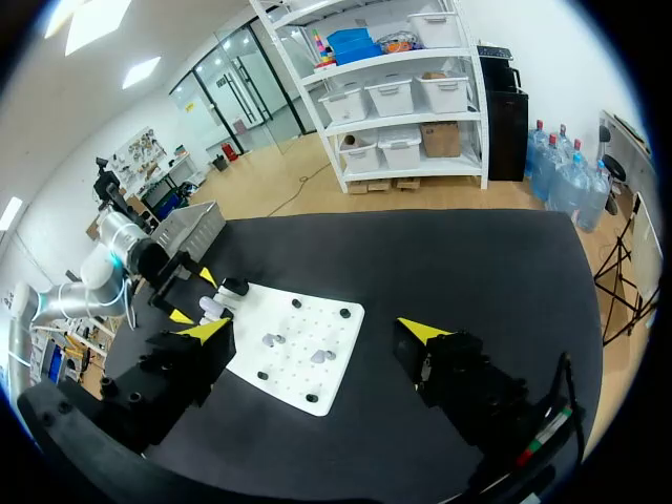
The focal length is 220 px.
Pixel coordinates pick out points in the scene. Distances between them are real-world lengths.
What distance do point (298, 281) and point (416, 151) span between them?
1.380m

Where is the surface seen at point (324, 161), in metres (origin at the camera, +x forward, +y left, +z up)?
(2.441, -0.030, 0.965)

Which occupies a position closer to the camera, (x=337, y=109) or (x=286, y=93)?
(x=337, y=109)

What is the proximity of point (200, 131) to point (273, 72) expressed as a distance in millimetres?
2271

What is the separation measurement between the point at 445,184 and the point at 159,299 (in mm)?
1778

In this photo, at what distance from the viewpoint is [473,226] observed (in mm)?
300

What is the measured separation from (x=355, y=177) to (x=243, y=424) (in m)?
1.721

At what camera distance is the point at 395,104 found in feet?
3.700

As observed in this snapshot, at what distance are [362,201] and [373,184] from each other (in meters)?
0.168

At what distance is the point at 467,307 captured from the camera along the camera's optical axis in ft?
0.751

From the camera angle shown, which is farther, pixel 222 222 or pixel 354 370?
pixel 222 222

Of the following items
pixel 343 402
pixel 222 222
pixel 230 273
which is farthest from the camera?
pixel 222 222

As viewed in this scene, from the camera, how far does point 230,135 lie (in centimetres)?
384.7

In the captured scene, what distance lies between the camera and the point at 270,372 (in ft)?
0.872

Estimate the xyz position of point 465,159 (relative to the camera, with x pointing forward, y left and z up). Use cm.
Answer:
(133.0, -107.9, 64.6)

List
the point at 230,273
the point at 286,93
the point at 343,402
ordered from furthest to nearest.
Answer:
1. the point at 286,93
2. the point at 230,273
3. the point at 343,402

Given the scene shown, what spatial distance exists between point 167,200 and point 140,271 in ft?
12.618

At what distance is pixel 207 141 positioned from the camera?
4019 millimetres

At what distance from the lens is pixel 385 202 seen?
158.9cm

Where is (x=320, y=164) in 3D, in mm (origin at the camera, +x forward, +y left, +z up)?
(2415, 18, 915)

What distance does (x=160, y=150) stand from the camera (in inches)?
127.36

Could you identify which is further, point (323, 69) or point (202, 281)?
point (323, 69)

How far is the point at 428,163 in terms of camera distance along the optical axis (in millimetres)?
1433
